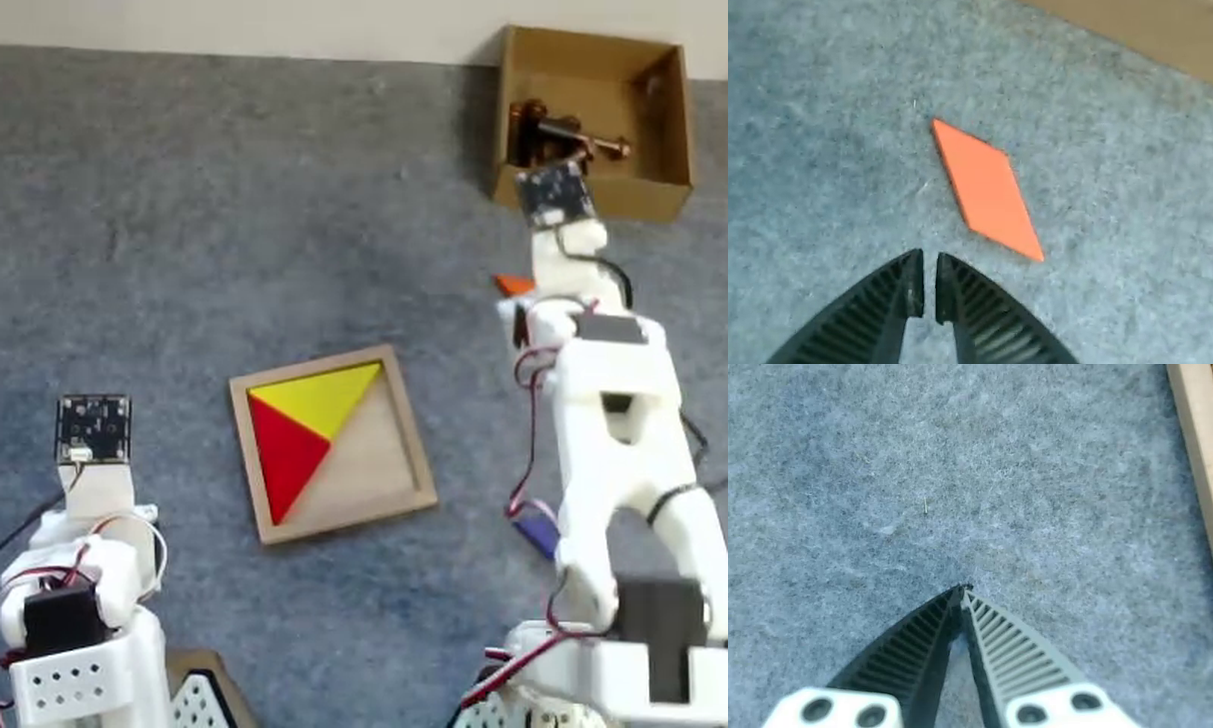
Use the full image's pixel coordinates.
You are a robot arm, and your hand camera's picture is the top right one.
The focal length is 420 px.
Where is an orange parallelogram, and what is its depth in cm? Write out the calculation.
Position in the image: (987, 189)
Opposite edges: (958, 201), (1015, 179)
Span in the image = √((1015 − 958)² + (201 − 179)²) = 61 px
True span ≈ 2.7 cm
Distance from the camera = focal length × true span / span in the image = 420 × 2.7 / 61 = 18.6 cm
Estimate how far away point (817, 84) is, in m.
0.18
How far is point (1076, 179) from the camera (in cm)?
19.2
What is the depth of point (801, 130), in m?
0.18
